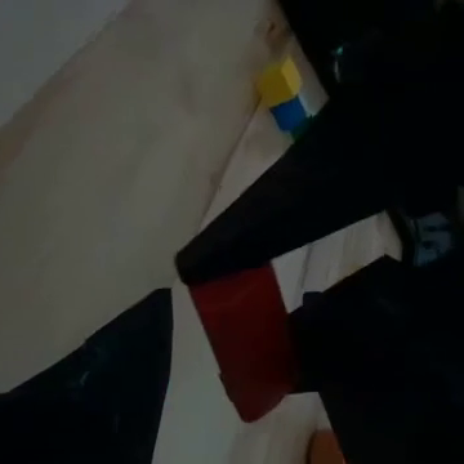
[INFO] lateral correction for the blue block at (289, 111): Right.
[INFO] Camera frame vertical offset sign from the gripper axis for the blue block at (289, 111): Up.
[INFO] gripper advance to level with the blue block at (289, 111): 33 cm.
